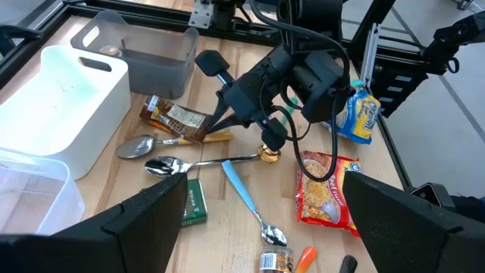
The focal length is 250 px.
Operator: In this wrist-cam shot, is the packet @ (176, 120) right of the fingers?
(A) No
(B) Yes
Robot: A
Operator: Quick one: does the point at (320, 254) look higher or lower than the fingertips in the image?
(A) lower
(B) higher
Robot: A
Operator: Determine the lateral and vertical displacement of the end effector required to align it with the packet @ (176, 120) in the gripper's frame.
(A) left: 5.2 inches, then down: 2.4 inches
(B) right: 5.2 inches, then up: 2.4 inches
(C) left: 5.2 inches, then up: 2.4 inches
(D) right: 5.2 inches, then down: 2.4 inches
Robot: A
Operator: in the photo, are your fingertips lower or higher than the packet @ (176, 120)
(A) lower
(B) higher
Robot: A
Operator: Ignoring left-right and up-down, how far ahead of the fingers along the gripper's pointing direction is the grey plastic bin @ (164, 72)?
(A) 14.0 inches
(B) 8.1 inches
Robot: A
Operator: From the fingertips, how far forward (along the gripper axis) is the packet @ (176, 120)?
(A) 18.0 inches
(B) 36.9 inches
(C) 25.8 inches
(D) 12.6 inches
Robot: D
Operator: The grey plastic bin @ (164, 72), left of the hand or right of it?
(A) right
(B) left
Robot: B
